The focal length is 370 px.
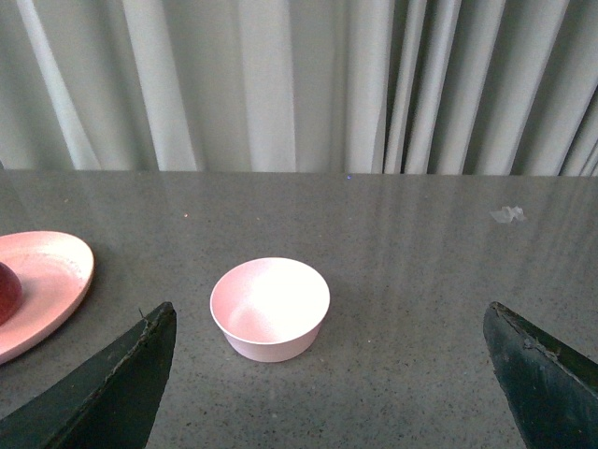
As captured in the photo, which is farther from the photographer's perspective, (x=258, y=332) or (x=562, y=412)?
(x=258, y=332)

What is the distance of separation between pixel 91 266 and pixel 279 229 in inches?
10.18

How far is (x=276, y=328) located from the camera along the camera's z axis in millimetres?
401

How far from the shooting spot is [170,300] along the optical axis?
436 mm

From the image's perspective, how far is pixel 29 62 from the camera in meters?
0.661

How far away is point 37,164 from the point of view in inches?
31.28

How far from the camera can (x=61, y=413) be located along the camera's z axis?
0.062 m

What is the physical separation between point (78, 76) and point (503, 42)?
71.3 centimetres

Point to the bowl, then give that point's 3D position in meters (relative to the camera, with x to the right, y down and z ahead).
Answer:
(269,309), at (-0.034, 0.091, 0.424)

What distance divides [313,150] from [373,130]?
0.118 metres

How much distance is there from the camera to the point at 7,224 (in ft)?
1.920

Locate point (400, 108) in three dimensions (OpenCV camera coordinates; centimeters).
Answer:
(17.6, -21.0, 64.5)

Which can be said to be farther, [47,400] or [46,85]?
[46,85]

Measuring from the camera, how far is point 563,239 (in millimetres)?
543

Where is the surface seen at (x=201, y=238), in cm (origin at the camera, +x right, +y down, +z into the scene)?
(-14.4, 1.5, 54.8)

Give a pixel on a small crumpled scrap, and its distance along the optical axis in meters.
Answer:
[507,213], 0.610 meters

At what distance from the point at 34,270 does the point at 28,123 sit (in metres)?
0.428

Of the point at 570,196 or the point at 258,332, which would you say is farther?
the point at 570,196

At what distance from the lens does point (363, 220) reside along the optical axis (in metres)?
0.595
